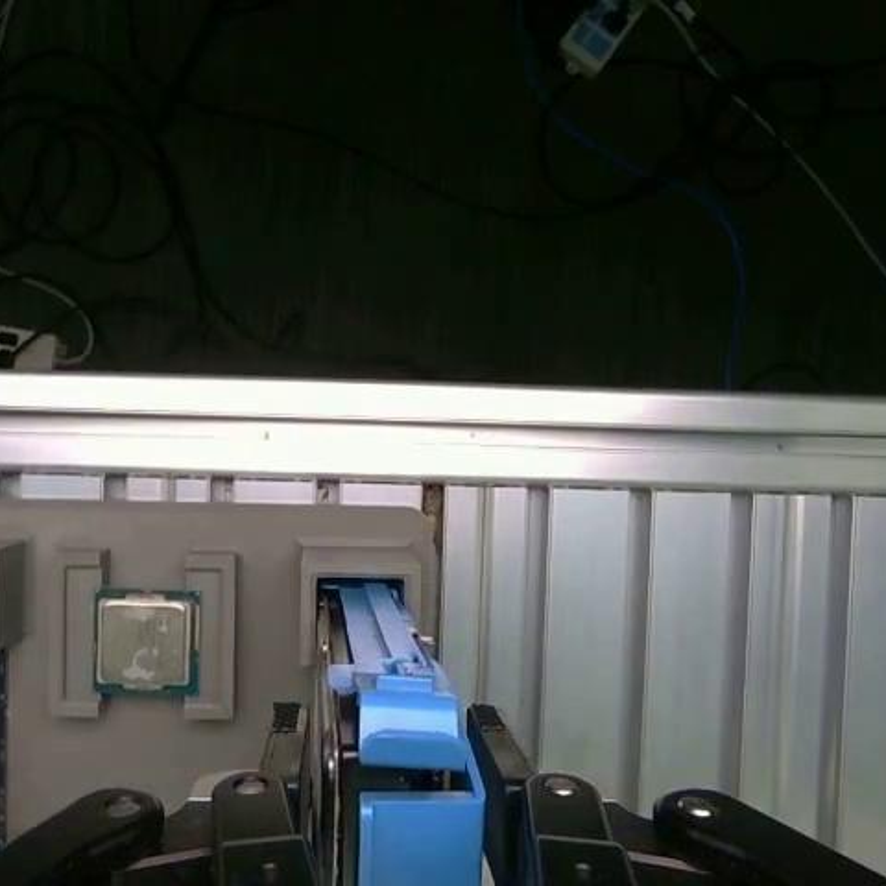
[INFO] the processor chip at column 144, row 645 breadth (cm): 3.6
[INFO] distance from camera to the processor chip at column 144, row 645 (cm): 25.3
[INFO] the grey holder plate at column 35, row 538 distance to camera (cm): 26.2
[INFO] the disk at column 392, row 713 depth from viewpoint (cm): 13.1
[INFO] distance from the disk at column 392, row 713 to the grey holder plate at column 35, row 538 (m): 0.179
